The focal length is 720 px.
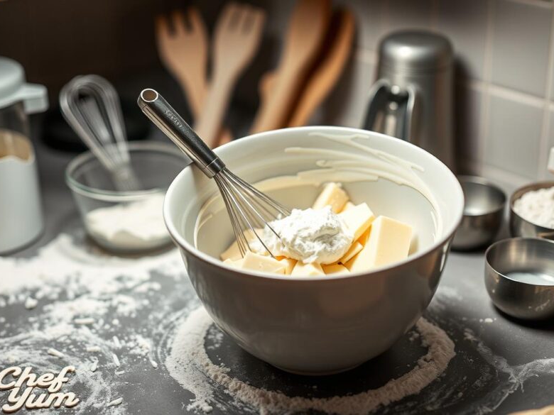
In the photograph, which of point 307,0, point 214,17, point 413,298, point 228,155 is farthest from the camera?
point 214,17

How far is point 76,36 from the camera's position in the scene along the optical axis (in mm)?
1343

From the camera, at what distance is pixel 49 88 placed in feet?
4.40

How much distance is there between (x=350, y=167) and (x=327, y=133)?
0.05 metres

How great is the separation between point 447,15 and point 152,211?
51cm

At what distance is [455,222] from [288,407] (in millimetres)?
245

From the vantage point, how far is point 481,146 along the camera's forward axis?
1.07m

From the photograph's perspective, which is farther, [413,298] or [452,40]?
[452,40]

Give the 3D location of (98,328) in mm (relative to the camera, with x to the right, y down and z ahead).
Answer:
(-211, 144, 856)

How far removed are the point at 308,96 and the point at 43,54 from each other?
50 centimetres

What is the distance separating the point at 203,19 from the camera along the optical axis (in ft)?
4.75

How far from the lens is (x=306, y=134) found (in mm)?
839

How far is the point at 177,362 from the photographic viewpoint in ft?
2.59

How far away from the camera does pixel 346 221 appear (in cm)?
79

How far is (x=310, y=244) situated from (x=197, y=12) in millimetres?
727

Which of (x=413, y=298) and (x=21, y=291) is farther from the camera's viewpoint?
(x=21, y=291)

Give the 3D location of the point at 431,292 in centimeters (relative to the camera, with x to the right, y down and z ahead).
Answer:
(15, 8, 69)

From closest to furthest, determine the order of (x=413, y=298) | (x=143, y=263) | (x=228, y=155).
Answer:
(x=413, y=298)
(x=228, y=155)
(x=143, y=263)

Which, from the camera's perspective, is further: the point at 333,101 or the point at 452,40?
the point at 333,101

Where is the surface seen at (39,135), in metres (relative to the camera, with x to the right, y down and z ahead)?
(-0.43, -0.13, 1.31)

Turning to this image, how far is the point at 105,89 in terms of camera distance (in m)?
1.22

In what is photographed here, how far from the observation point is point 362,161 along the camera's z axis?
0.84 metres

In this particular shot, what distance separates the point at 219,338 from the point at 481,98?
0.52 metres
